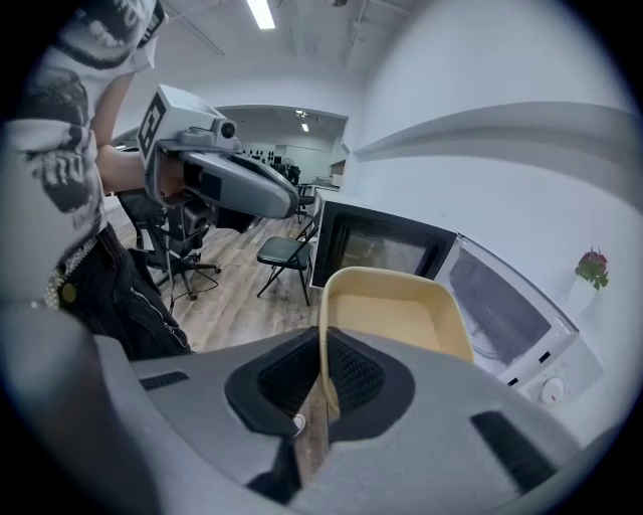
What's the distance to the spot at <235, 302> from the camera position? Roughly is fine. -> 1.15 meters
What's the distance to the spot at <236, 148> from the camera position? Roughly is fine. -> 0.15 meters
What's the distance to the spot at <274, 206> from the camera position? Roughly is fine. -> 0.11 meters
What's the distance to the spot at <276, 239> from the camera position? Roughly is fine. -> 1.35 meters
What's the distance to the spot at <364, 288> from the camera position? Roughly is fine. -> 0.15 meters
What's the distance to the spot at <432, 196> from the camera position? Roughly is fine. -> 0.82 meters
